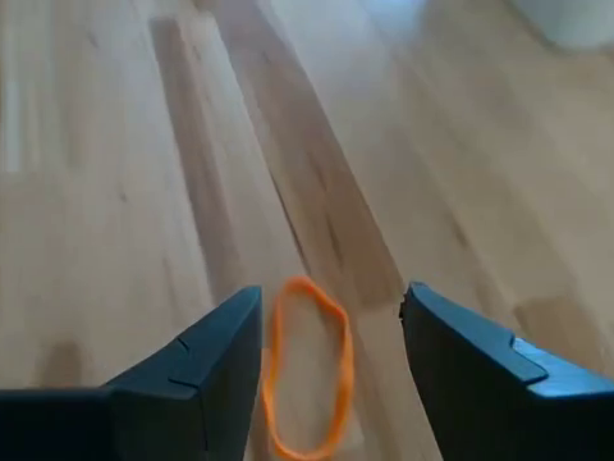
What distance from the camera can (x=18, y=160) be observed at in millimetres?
210

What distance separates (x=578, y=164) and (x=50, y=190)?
294 mm

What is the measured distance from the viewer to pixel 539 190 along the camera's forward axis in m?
0.23

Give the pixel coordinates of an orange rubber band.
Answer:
(310, 366)

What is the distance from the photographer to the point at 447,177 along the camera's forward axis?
233 mm

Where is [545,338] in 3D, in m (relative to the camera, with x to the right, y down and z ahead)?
(0.110, 0.050, 0.192)

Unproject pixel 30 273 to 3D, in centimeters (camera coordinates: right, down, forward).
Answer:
(-12.4, 1.9, 18.1)

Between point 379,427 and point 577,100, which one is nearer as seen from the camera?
point 379,427

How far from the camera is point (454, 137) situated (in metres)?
0.25

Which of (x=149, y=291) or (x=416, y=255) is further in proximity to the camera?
(x=416, y=255)

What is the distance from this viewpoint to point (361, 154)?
235 mm

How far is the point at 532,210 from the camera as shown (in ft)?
0.75

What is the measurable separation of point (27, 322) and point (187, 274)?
0.07m

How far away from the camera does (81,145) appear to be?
0.716ft

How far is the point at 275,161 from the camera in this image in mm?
226

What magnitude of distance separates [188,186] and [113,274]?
5.7 centimetres

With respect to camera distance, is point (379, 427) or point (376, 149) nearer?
point (379, 427)
